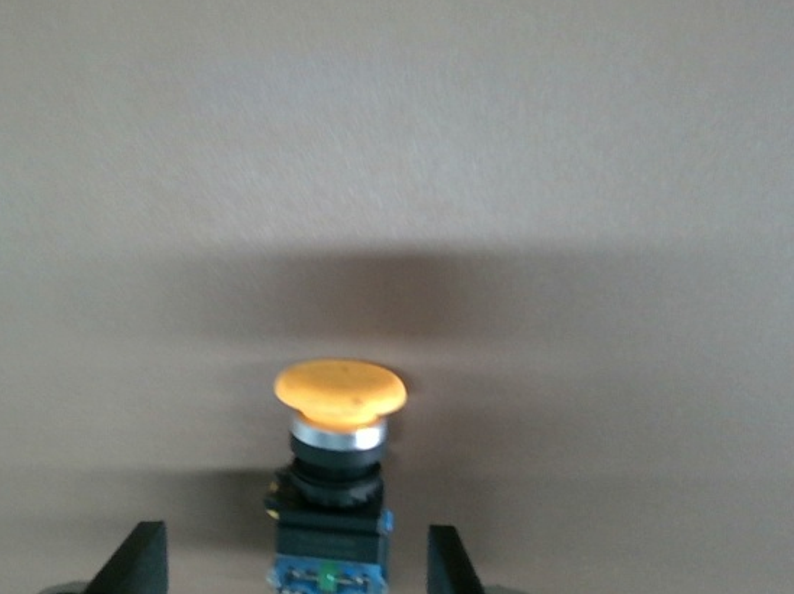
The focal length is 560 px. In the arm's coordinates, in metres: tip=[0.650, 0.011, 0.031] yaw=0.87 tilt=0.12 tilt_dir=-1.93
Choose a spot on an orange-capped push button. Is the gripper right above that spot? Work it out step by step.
Orange-capped push button: at (339, 393)
Going straight down, the gripper lands at: (303, 540)
Offset right in the picture ≈ 0.011 m
Offset up in the picture ≈ 0.046 m
Picture right, in the arm's axes = (cos(yaw), sin(yaw)) = (cos(0.87), sin(0.87)) = (0.645, 0.764)
Picture up, in the arm's axes = (-sin(yaw), cos(yaw)) = (-0.764, 0.645)
Move = offset right × picture right + offset up × picture up = 0.011 × (0.645, 0.764) + 0.046 × (-0.764, 0.645) = (-0.028, 0.038) m
Target = tip + move = (0.650, 0.011) + (-0.028, 0.038) = (0.622, 0.049) m
Length of the move = √((-0.028)² + 0.038²) = 0.047 m
Lined up (within 0.02 m)? 0.047 ≥ 0.02, so no
